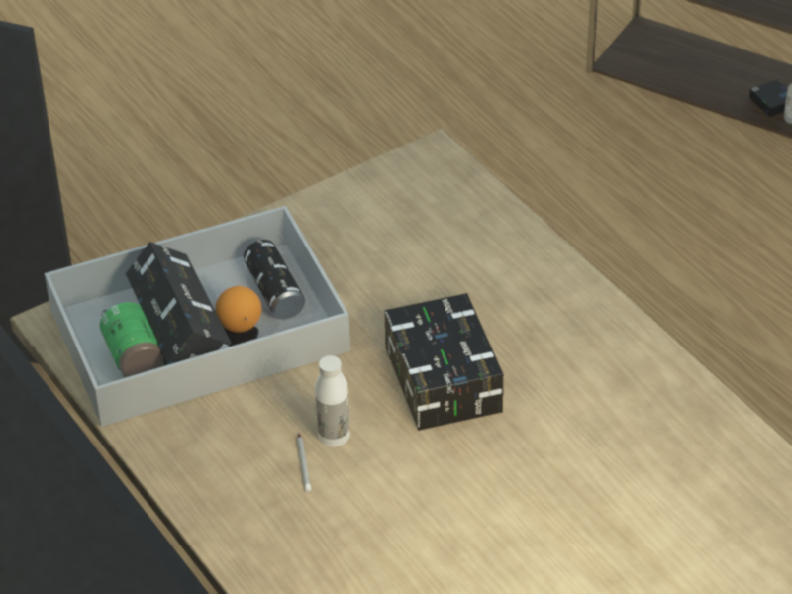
In the depth comparison of the box near (x=444, y=361) and point (x=236, y=84), the closer one is the box near (x=444, y=361).
The distance from the camera to the pen near (x=303, y=463) is 298 cm.
Measured from the camera, the can near (x=273, y=279) is 318 cm away.
Looking through the camera, point (x=702, y=492) is about 294 cm away.
Measured from the camera, point (x=563, y=111) is 491 cm away.
Of the pair point (x=787, y=495) and point (x=10, y=144), the one farther out is point (x=10, y=144).
Along the camera's viewing axis, point (x=330, y=327) is 310 cm out.
Point (x=593, y=363) appears at a camera distance of 312 cm.
